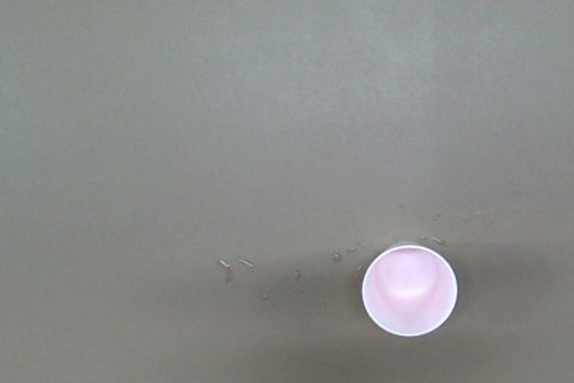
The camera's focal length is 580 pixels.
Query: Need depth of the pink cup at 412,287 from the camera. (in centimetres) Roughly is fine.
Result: Approximately 53 centimetres
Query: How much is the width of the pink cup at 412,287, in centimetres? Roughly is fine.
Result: Approximately 8 centimetres
